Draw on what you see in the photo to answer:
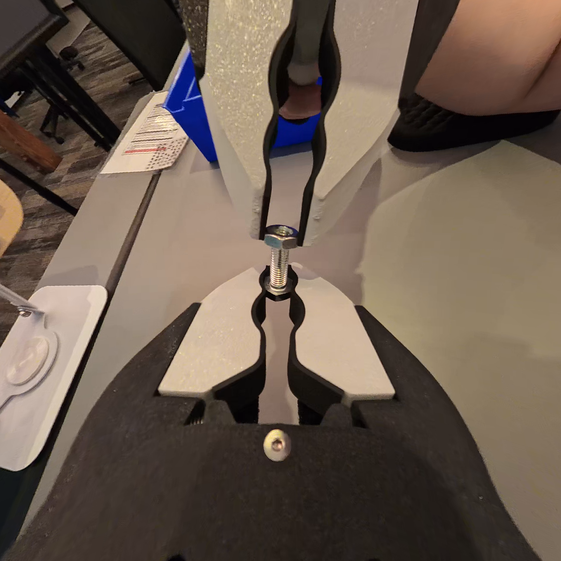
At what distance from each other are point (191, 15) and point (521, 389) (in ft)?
0.966

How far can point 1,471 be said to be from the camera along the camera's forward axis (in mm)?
270

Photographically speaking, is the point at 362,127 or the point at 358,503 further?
the point at 362,127

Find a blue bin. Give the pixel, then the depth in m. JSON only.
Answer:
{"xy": [194, 127], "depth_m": 0.355}

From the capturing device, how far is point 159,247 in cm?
36.0

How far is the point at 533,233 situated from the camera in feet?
0.753

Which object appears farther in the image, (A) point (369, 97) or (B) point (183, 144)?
(B) point (183, 144)

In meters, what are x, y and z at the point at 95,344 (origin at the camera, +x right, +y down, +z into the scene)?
(-0.245, 0.084, 0.313)

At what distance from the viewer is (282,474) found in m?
0.045

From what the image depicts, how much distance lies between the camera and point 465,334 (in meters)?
0.209

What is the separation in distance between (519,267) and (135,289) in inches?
17.62

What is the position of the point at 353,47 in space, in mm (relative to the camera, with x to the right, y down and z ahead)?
(24, -75, 76)

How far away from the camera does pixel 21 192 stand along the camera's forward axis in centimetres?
227.6

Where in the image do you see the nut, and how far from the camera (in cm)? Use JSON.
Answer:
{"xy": [280, 241], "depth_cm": 9.4}

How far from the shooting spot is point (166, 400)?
0.200 ft

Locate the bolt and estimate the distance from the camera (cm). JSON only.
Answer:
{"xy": [278, 273], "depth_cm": 10.6}

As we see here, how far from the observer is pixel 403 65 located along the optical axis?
0.077 meters

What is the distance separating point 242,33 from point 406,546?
0.429ft

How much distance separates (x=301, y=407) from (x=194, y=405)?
183 mm

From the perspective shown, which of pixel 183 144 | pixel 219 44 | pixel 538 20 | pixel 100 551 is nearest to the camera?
pixel 100 551
